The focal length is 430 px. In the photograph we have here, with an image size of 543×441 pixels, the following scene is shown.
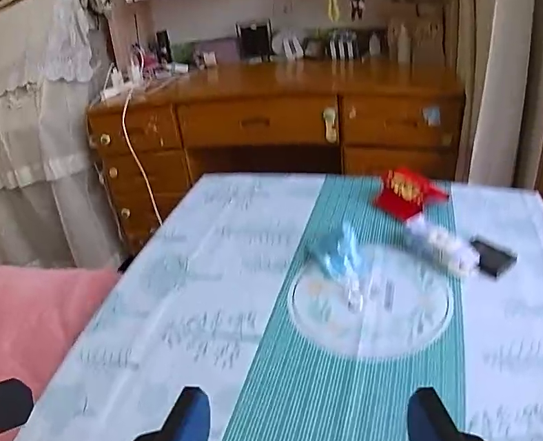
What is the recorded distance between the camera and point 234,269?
57.1 cm

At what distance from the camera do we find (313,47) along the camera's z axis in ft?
4.786

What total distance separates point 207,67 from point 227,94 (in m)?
0.449

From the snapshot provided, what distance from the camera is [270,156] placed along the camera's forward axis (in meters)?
1.283

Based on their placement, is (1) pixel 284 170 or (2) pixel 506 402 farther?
(1) pixel 284 170

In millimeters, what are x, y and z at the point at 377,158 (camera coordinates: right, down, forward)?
(297, -180, 1165)

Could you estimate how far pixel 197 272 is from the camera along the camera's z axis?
578 millimetres

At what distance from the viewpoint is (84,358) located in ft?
1.518

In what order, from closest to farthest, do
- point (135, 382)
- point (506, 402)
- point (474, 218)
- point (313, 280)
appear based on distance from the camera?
1. point (506, 402)
2. point (135, 382)
3. point (313, 280)
4. point (474, 218)

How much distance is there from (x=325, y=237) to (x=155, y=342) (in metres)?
0.277

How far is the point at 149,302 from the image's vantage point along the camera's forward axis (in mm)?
536

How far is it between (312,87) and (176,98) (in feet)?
1.336

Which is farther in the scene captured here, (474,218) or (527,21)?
(527,21)

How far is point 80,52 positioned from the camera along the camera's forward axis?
1330mm

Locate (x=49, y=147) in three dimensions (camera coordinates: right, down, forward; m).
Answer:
(-0.765, -0.276, 1.302)

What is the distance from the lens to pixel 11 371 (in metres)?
0.622

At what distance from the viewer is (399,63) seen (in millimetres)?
1320

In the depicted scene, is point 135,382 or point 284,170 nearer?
point 135,382

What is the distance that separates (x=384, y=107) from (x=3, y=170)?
1355mm

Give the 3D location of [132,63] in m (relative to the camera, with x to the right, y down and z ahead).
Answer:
(-0.516, -0.591, 1.429)

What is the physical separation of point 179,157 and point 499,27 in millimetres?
983

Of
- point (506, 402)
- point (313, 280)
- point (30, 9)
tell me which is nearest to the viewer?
point (506, 402)

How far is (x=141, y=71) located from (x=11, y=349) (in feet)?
3.662
